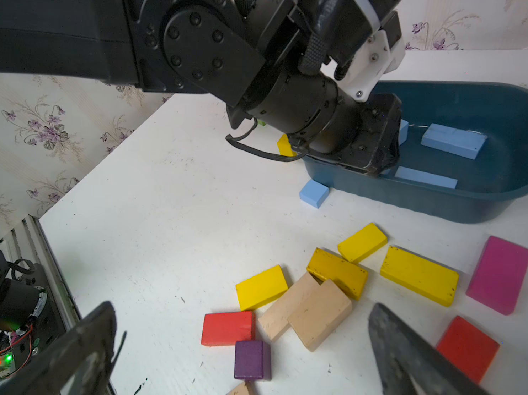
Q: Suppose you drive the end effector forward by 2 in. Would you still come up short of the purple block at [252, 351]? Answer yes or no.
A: Yes
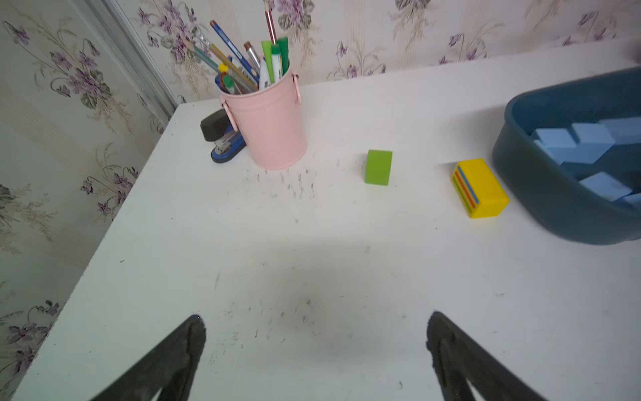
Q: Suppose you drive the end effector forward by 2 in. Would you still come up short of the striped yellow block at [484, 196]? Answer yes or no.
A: Yes
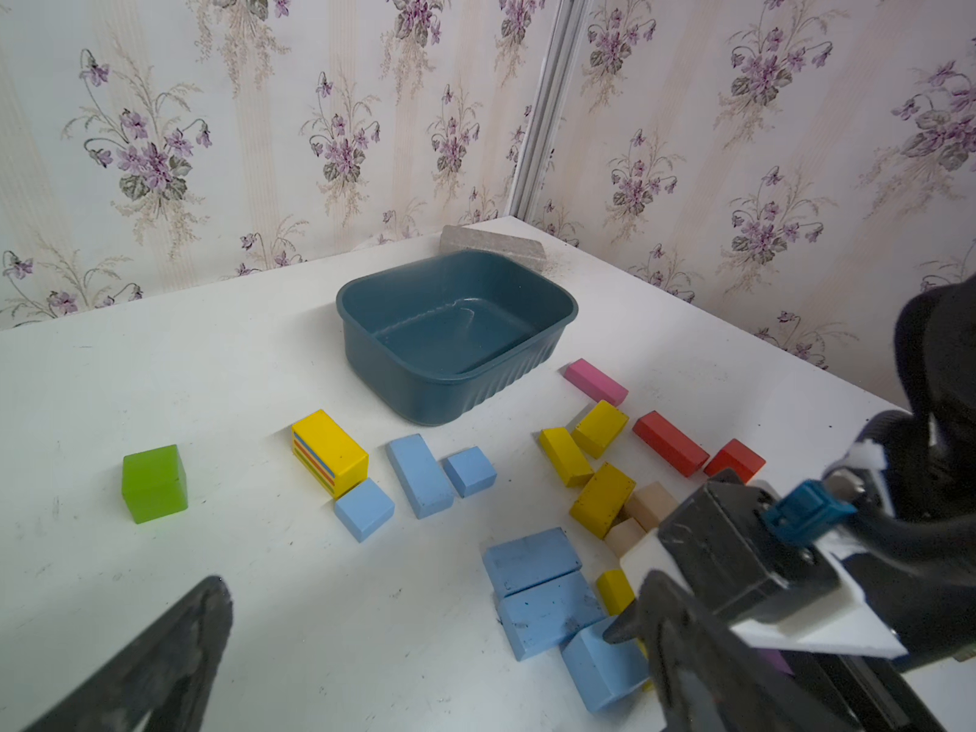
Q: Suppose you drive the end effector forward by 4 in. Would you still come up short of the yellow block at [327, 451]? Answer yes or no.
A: Yes
